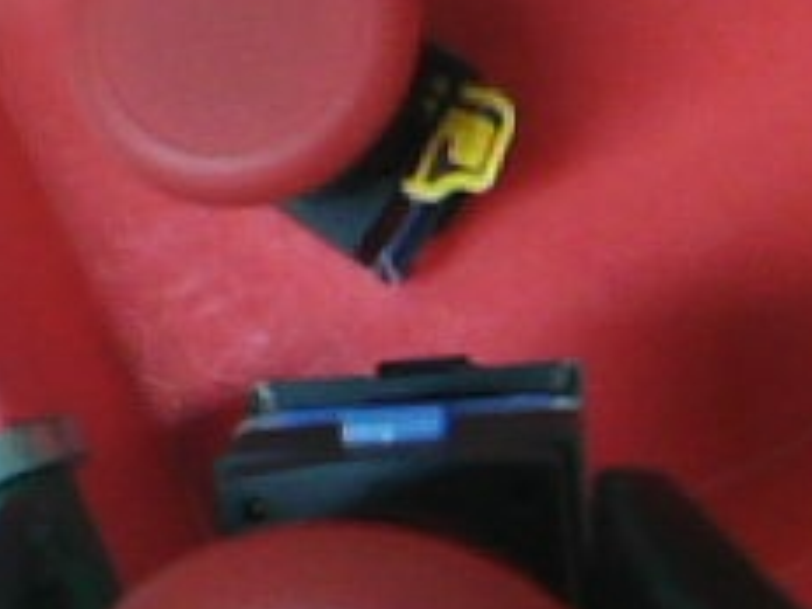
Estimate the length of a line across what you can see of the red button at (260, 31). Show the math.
Real size ≈ 3.7 cm
Endpoints: (75, 31), (418, 31)
Size in the image = 418 − 75 = 343 px
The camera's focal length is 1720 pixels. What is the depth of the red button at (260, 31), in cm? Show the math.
Depth = focal length × real size ÷ size in the image = 1720 × 3.7 ÷ 343 = 18.6 cm
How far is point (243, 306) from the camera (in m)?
0.252
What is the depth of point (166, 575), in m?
0.094
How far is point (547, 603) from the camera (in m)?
0.091
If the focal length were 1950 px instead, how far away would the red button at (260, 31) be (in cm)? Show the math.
Depth = focal length × real size ÷ size in the image = 1950 × 3.7 ÷ 343 = 21.0 cm
